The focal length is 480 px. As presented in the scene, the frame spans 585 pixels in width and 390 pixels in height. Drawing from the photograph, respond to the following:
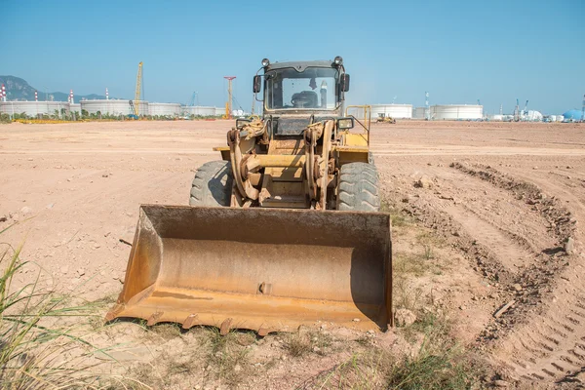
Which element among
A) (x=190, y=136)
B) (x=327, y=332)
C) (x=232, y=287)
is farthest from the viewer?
(x=190, y=136)

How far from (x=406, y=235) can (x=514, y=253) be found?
1.41 m

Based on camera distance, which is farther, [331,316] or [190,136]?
[190,136]

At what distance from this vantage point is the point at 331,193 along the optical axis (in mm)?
5918

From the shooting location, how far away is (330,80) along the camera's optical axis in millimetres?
6602

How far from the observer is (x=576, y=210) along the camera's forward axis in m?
7.37

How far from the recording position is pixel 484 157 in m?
16.3

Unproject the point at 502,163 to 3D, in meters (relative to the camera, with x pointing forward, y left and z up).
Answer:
(14.36, -6.30, 0.95)

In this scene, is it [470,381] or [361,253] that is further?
[361,253]

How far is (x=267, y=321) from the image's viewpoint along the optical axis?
3.85 metres

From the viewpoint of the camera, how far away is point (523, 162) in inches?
574

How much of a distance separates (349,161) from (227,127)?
38466 millimetres

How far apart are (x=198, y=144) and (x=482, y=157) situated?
1270cm

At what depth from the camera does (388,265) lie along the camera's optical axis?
3.85 meters

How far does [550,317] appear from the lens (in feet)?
13.4

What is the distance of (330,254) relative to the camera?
437 cm

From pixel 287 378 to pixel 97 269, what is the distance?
9.93ft

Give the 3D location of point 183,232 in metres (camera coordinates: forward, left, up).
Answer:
(4.63, 1.05, -0.36)

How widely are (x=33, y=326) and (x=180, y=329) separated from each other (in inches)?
57.6

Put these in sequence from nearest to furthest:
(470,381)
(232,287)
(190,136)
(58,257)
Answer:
(470,381) → (232,287) → (58,257) → (190,136)

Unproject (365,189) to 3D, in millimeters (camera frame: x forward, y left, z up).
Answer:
(5125, -778, 57)

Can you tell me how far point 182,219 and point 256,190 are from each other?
1.29 metres

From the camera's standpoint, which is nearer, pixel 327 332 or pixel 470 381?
pixel 470 381
